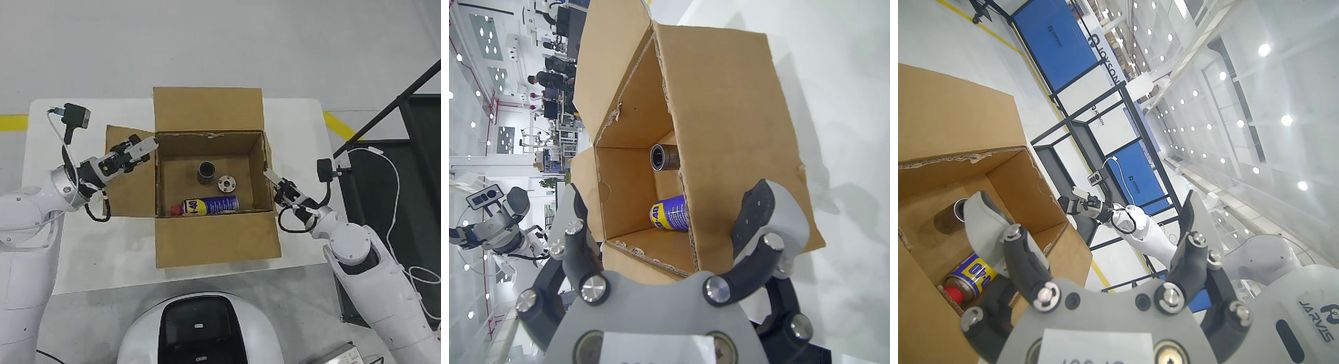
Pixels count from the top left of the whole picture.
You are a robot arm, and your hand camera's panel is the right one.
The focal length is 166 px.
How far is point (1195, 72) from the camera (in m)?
3.846
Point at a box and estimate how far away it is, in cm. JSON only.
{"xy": [950, 113], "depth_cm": 23.6}
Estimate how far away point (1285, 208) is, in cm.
323.2
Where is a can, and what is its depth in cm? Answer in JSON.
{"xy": [968, 276], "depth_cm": 26.7}
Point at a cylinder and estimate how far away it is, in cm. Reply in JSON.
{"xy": [950, 216], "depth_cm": 27.7}
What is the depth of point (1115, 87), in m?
0.788
